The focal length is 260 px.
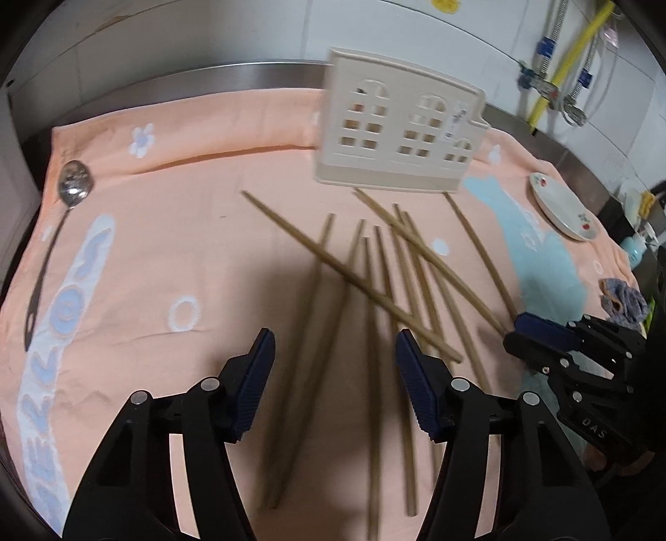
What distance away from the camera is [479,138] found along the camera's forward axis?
240 millimetres

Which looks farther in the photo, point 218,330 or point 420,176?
point 420,176

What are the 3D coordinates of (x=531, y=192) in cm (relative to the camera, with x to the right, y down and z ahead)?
(37.1, -14.6, 36.6)

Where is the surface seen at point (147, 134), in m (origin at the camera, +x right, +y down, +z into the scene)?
(-0.239, -0.171, 0.225)

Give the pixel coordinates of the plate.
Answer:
(564, 208)

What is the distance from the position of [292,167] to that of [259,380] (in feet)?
0.82

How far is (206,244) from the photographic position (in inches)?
7.76

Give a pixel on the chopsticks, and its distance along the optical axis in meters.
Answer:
[377,294], 0.194 meters

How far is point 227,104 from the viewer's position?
0.777 ft

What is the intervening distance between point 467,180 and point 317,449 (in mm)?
392

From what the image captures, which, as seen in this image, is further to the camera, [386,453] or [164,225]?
[164,225]

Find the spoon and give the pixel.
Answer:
[74, 187]

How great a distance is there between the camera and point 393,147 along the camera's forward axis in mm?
238

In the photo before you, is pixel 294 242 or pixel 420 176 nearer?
pixel 294 242

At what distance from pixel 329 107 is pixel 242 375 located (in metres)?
0.23

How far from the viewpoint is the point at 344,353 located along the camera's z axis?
0.539ft

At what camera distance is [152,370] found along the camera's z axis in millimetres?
130

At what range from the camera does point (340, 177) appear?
26.7 centimetres

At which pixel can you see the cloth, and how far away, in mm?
(175, 233), 199 mm

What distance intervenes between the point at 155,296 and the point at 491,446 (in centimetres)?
27.9

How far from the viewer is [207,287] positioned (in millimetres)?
175
